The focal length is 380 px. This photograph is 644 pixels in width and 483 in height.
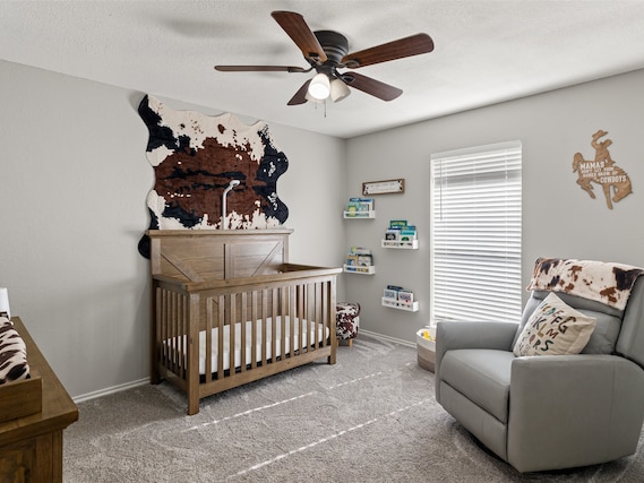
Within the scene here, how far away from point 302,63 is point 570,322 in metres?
2.24

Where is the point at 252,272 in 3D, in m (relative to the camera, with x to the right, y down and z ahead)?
(-0.67, 0.30, 3.71)

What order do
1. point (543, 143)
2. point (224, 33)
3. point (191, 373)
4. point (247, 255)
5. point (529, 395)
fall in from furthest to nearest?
point (247, 255), point (543, 143), point (191, 373), point (224, 33), point (529, 395)

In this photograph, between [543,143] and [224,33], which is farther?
[543,143]

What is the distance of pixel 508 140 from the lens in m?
3.23

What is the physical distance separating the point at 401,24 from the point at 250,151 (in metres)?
2.08

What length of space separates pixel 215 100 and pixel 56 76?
1.10 metres

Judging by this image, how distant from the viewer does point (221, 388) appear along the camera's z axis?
2.72 m

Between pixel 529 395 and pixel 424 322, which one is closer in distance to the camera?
pixel 529 395

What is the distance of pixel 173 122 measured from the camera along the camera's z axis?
3177mm

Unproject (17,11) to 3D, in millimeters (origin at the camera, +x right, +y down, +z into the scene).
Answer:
(-1512, -1142, 1917)

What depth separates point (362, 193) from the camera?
4.44m

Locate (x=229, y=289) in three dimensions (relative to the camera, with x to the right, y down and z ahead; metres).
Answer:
(-0.67, 0.34, 2.77)

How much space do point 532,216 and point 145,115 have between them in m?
3.22

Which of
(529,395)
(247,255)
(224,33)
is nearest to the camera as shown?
(529,395)

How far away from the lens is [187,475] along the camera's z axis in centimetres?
193

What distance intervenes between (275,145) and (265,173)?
0.33m

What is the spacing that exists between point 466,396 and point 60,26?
9.95ft

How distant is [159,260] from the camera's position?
122 inches

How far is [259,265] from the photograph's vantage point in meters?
3.76

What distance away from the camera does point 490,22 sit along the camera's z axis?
1973 millimetres

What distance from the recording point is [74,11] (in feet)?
6.27
